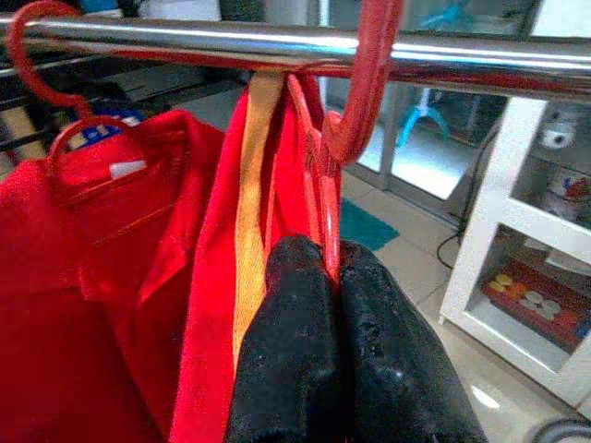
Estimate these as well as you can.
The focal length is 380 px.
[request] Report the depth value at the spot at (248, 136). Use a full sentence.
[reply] The spot at (248, 136) appears at a camera distance of 18.0cm.
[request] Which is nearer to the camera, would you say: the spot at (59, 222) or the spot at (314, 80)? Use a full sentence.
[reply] Of the spot at (59, 222) and the spot at (314, 80), the lower depth value goes to the spot at (314, 80).
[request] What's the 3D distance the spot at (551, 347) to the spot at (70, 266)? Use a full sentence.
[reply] From the spot at (551, 347) to the spot at (70, 266) it is 96.0cm.
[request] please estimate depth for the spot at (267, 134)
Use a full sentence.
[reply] The camera sees the spot at (267, 134) at a depth of 17.6cm.
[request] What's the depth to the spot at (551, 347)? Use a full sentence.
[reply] The spot at (551, 347) has a depth from the camera of 83.4cm.
